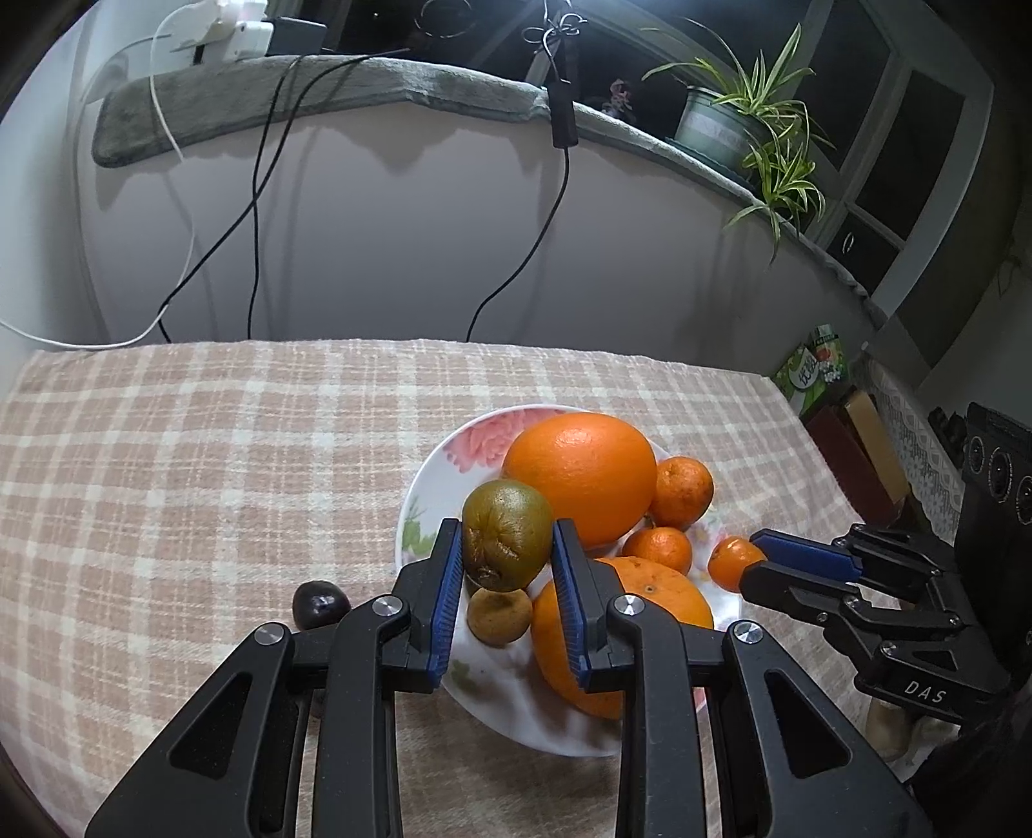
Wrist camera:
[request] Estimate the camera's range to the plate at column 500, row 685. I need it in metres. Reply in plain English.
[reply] Seen from the camera, the plate at column 500, row 685 lies at a depth of 0.128 metres.
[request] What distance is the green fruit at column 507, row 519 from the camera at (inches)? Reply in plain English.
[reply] From the lens, the green fruit at column 507, row 519 is about 4.3 inches away.
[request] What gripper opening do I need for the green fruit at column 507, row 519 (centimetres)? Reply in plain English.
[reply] Measured across, the green fruit at column 507, row 519 comes to 2.6 centimetres.
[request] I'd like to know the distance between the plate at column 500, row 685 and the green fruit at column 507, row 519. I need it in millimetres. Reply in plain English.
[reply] As the crow flies, the plate at column 500, row 685 to the green fruit at column 507, row 519 is 74 millimetres.
